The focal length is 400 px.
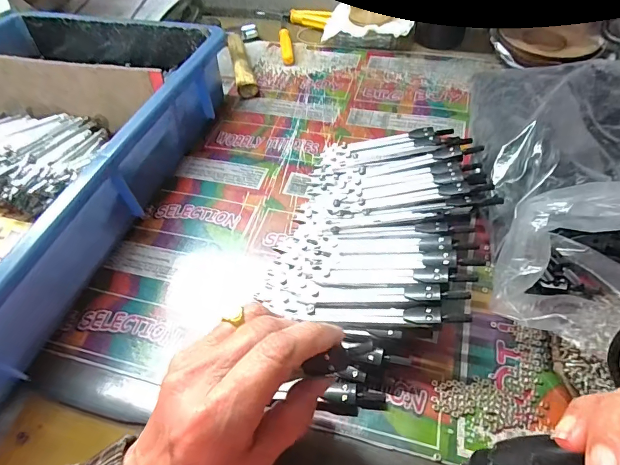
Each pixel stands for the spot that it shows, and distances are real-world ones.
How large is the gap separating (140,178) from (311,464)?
0.269 meters

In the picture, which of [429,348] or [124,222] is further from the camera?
[124,222]

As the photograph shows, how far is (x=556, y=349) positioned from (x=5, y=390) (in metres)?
0.366

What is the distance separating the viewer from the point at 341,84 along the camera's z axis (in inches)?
19.02

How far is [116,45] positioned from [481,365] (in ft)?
1.659

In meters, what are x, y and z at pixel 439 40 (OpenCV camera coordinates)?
(0.173, -0.255, 0.523)

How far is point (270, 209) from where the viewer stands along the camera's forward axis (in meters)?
0.369

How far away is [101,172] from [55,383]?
154 millimetres

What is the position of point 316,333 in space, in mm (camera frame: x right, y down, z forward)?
(3, 48, 190)

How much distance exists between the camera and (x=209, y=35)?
16.65 inches

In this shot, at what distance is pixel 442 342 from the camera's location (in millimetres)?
278

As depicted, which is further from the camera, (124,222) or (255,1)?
(255,1)

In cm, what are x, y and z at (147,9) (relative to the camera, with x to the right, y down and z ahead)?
(-23.0, -31.7, 57.3)

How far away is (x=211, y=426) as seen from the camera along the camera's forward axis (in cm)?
16.1

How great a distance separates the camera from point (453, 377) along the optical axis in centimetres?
26.2

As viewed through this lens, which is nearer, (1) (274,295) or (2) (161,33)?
(1) (274,295)

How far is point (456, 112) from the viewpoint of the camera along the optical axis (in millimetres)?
432

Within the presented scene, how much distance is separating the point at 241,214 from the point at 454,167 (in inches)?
7.51

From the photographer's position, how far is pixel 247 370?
6.84 inches

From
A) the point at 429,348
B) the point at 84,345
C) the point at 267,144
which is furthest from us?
the point at 267,144

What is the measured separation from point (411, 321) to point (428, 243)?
0.205 ft

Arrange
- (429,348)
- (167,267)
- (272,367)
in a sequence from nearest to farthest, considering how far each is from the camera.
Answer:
(272,367) < (429,348) < (167,267)

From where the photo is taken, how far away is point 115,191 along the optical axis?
32.6 centimetres
